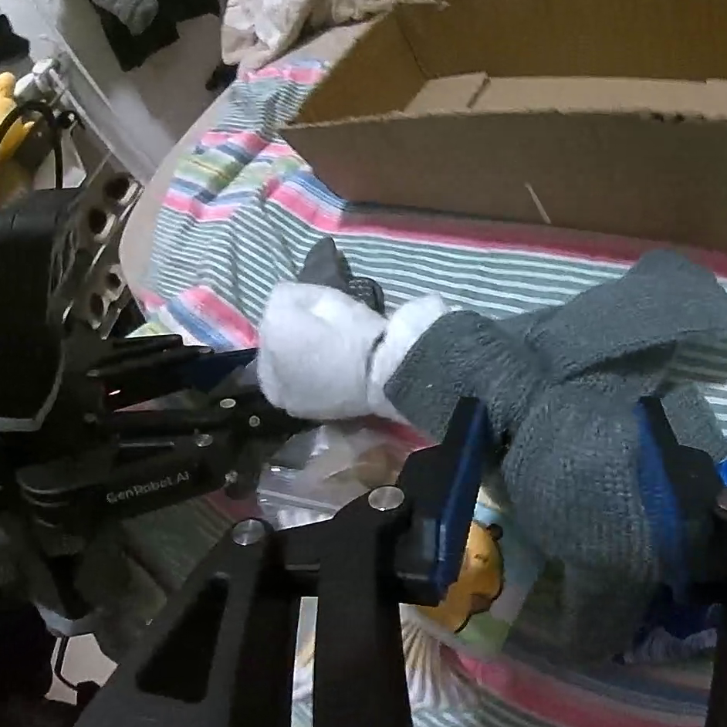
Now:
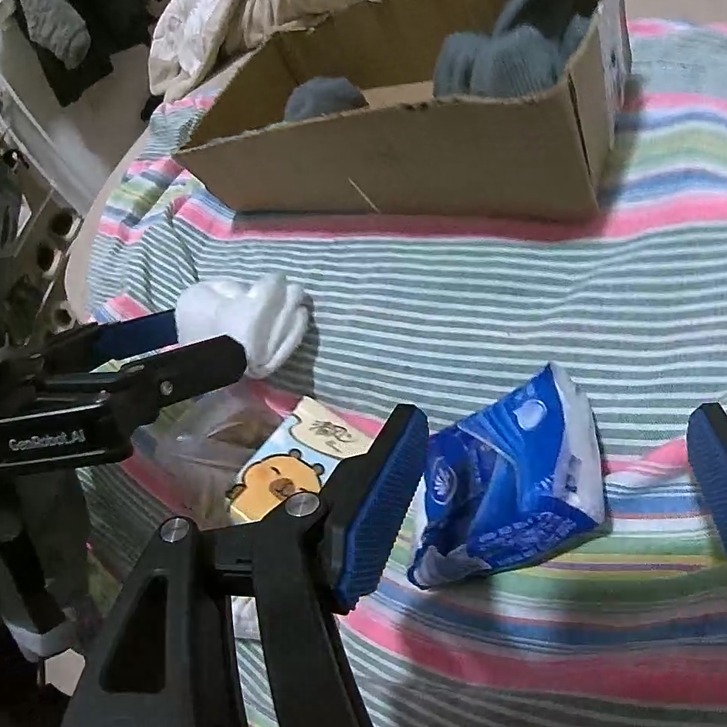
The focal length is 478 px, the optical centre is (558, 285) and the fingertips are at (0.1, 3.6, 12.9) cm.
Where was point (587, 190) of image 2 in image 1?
out of view
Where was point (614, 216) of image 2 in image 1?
out of view
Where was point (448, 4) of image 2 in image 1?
out of view
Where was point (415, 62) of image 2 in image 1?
[564, 55]
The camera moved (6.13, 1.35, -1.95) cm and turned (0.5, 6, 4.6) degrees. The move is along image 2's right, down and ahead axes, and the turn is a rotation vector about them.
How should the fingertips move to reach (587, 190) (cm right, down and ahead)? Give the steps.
Same point in image 1: out of view, so can't triangulate
Estimated depth ≈ 17.7 cm
Right of the camera = (x - centre x) * depth / focal length = (587 - 558) * 17.7 / 478 = 1.1 cm
Down from the camera = (y - centre y) * depth / focal length = (190 - 285) * 17.7 / 478 = -3.5 cm
From the fingertips = (right, down, depth) - fingertips = (1.1, -3.5, 17.7) - (0.1, 3.6, 12.9) = (1.0, -7.1, 4.8) cm
If I closed now, would that point be between the fingertips? no
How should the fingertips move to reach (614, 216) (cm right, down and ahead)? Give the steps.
Same point in image 1: out of view, so can't triangulate
Estimated depth ≈ 19.0 cm
Right of the camera = (x - centre x) * depth / focal length = (614 - 558) * 19.0 / 478 = 2.2 cm
Down from the camera = (y - centre y) * depth / focal length = (216 - 285) * 19.0 / 478 = -2.7 cm
From the fingertips = (right, down, depth) - fingertips = (2.2, -2.7, 19.0) - (0.1, 3.6, 12.9) = (2.1, -6.3, 6.1) cm
If I closed now, would that point be between the fingertips? no
